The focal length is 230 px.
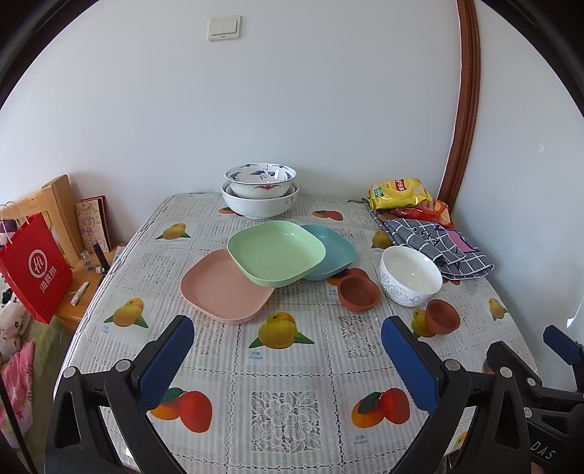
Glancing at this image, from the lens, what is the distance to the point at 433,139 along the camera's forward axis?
58.2 cm

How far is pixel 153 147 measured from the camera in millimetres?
552

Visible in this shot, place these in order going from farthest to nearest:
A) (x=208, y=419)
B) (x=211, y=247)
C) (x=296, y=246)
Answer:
1. (x=211, y=247)
2. (x=296, y=246)
3. (x=208, y=419)

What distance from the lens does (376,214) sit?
23.74 inches

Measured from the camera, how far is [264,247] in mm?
397

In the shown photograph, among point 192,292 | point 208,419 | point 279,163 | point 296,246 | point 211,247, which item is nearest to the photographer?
point 208,419

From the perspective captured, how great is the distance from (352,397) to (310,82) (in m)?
0.702

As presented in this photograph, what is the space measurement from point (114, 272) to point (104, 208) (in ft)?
1.521

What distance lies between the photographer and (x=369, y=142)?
59.9 cm

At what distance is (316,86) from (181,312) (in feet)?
2.090

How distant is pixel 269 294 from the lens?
0.324m

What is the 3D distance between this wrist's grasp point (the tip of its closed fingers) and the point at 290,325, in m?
0.195

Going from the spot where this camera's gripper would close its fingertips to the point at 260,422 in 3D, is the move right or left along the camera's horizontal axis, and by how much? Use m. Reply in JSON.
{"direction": "left", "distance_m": 0.031}

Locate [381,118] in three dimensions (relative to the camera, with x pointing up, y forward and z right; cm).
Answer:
(41.4, 55.2, 28.5)

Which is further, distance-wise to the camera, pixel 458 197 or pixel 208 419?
pixel 458 197

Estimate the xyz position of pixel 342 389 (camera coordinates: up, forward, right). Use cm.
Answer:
(-16.8, 23.6, 6.6)

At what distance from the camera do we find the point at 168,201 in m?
0.600

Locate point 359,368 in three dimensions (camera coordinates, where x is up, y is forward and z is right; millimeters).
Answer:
(-152, 260, 94)

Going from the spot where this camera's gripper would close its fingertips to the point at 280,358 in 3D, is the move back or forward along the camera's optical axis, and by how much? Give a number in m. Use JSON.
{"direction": "forward", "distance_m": 0.138}

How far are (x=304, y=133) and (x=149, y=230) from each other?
494 millimetres

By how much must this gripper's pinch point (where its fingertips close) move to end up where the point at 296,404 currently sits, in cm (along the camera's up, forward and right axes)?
(-14.0, 8.8, 1.0)

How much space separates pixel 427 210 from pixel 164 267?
0.680m

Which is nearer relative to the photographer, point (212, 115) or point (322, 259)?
point (322, 259)

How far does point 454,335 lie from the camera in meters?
0.295

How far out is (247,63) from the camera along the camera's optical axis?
1.451 ft

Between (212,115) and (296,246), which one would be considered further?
(212,115)

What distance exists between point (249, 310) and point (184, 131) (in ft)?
1.825
